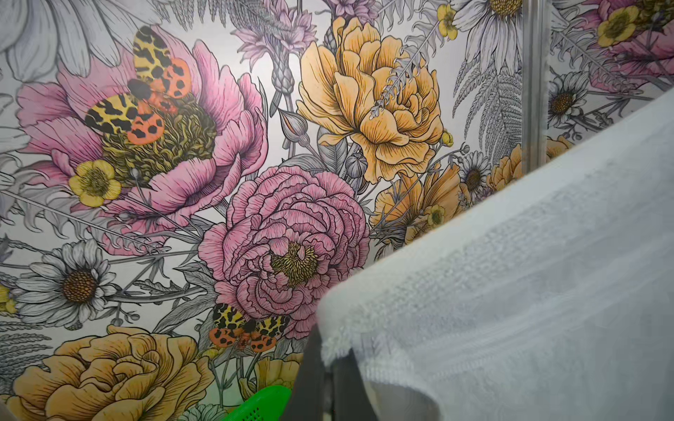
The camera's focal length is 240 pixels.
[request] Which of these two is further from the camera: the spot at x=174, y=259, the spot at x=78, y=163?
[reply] the spot at x=174, y=259
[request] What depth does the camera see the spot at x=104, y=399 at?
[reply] about 16.0 inches
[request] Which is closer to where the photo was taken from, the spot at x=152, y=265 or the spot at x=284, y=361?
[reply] the spot at x=152, y=265
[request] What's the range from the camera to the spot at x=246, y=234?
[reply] about 17.5 inches
